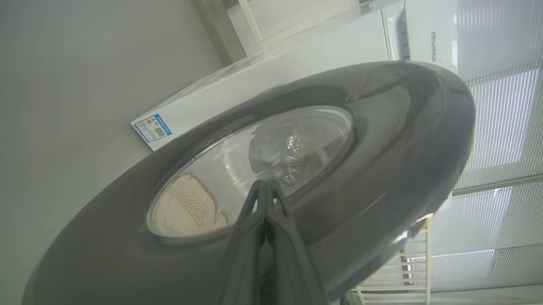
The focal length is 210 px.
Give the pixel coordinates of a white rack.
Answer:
(407, 271)

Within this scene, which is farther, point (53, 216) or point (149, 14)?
point (149, 14)

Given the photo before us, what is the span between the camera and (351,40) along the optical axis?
1.277 ft

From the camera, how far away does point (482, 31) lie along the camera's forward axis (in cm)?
94.2

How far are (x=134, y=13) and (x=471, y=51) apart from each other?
1.56 metres

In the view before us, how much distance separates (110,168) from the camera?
0.54m

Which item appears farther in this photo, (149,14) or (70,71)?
(149,14)

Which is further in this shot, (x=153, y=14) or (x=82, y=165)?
(x=153, y=14)

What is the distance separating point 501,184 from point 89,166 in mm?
2234

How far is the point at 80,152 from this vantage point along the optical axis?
19.06 inches

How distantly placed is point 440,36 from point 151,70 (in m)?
0.86

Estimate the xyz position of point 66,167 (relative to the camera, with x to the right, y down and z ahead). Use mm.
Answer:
(-478, 10, 450)

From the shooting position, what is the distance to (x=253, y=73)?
45.7 cm

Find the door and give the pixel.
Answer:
(403, 127)

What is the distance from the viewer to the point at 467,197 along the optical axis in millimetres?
1498

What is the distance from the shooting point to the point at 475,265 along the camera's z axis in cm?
183.6

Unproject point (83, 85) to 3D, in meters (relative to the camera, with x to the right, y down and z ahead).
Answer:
(-0.511, -0.211, 0.525)

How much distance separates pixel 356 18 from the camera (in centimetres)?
37.2

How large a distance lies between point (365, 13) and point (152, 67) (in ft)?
2.41
